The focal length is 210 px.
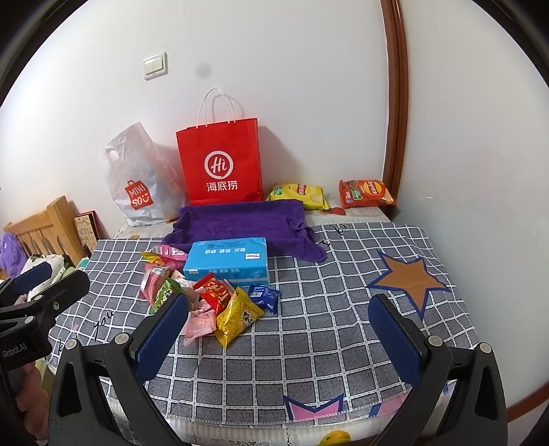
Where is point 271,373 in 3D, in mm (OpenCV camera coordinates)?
(-9, 194, 249)

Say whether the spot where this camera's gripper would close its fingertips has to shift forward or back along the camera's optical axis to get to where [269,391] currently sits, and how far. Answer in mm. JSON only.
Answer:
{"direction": "forward", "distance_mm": 97}

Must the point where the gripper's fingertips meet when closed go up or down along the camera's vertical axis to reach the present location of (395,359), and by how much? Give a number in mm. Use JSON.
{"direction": "down", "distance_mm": 19}

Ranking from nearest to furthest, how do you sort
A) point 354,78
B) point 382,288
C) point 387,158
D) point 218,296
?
point 218,296
point 382,288
point 354,78
point 387,158

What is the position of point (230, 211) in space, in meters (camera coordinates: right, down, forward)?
(-0.140, -0.065, 0.610)

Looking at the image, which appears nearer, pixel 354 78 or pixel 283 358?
pixel 283 358

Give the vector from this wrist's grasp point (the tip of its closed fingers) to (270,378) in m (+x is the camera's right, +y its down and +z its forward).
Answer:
(-0.013, 0.163, 0.113)

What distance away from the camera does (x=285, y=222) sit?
1.830ft

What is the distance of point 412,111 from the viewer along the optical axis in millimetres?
504

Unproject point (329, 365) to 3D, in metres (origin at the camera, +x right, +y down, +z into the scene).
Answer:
(0.072, 0.186, 0.253)

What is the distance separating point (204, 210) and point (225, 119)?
0.964ft

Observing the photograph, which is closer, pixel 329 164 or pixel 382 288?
pixel 382 288

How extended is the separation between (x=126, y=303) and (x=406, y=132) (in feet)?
3.017

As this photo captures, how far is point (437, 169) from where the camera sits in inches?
17.85

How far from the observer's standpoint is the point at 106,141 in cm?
54.5

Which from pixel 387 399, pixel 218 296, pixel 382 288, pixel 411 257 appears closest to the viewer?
pixel 387 399

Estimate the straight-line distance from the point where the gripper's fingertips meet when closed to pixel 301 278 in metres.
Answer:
0.280

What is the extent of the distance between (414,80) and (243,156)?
0.607m

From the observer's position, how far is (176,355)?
260 mm

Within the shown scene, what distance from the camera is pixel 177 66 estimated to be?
17.83 inches

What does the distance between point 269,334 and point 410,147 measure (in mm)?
684

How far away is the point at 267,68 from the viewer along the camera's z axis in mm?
495

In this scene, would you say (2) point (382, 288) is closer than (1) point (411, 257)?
Yes

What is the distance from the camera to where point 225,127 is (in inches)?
19.55

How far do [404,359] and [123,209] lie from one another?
0.757 meters

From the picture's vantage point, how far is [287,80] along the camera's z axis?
52.0cm

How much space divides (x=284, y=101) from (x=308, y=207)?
34.4 cm
